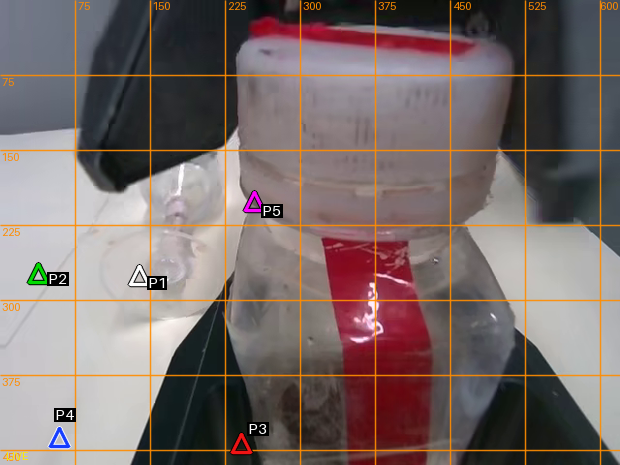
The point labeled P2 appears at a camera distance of three hundred three millimetres.
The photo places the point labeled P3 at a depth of sixty-two millimetres.
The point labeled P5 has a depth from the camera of sixty-one millimetres.
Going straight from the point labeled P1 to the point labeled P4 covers one hundred fifteen millimetres.
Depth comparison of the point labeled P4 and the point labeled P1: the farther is the point labeled P1.
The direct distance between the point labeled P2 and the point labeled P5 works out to three hundred twenty-two millimetres.
